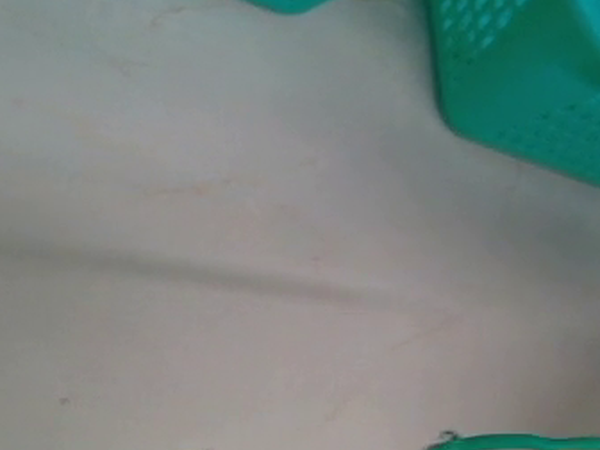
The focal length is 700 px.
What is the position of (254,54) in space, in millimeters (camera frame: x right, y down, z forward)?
(-18, -67, 281)

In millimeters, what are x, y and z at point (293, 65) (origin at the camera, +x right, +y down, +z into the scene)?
(-2, -65, 290)

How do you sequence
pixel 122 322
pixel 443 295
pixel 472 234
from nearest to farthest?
1. pixel 122 322
2. pixel 443 295
3. pixel 472 234

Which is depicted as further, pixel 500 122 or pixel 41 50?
pixel 500 122

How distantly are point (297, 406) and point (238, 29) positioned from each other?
0.484 ft

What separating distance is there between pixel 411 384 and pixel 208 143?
0.378 ft

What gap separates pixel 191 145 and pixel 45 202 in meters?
0.055

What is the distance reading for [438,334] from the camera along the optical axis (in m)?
0.275

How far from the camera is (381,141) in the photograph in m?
0.299

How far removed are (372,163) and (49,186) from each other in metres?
0.129

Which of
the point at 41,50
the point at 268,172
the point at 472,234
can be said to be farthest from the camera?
the point at 472,234

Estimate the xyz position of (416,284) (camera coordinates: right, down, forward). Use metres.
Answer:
(0.047, 0.024, 0.279)

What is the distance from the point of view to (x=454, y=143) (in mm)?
325

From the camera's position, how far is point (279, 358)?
0.235m

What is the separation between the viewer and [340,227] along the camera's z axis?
0.270 metres

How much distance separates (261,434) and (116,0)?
15.9cm

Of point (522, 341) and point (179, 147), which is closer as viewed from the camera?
point (179, 147)

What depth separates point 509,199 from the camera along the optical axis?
0.331 m

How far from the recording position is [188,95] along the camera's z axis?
257 mm

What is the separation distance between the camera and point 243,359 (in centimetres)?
22.9

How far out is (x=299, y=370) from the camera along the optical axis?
0.778ft

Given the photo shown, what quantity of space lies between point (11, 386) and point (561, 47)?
8.07 inches
